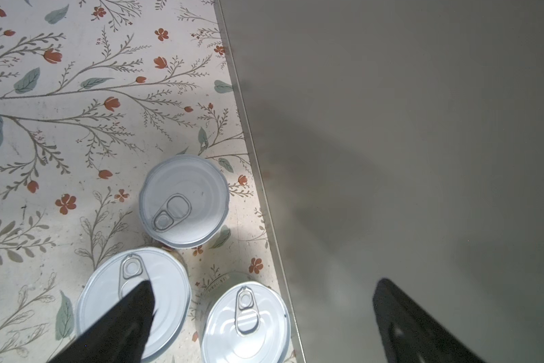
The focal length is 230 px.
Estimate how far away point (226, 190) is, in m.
0.213
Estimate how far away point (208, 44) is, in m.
0.315
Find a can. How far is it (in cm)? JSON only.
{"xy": [242, 313], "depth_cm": 19.0}
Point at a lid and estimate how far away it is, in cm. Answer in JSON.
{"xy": [185, 193], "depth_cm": 19.9}
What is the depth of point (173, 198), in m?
0.195
